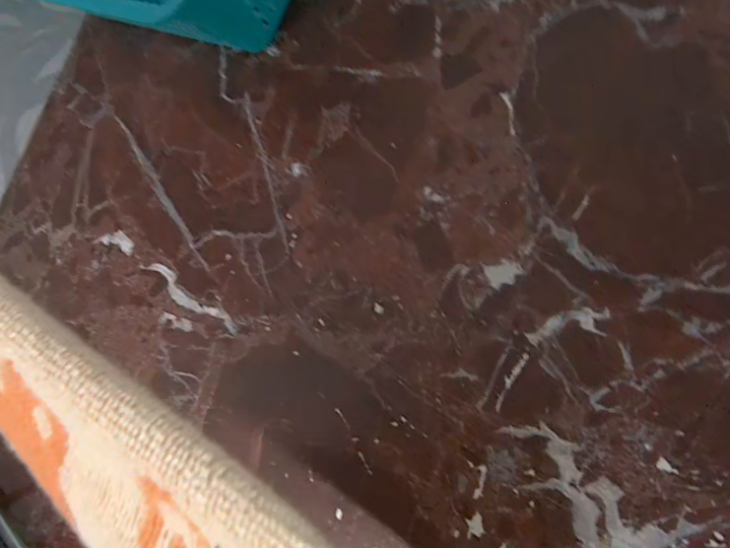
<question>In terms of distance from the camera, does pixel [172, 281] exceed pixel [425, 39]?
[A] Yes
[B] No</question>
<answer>A</answer>
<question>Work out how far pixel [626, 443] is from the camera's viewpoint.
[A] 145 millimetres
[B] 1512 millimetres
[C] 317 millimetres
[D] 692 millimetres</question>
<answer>C</answer>
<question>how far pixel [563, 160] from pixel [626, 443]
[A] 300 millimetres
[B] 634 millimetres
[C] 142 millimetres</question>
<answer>C</answer>
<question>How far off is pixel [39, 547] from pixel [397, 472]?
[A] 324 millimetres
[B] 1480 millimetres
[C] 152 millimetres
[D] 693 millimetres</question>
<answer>A</answer>
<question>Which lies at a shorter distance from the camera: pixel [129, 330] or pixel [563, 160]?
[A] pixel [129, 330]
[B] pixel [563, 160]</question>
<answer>B</answer>
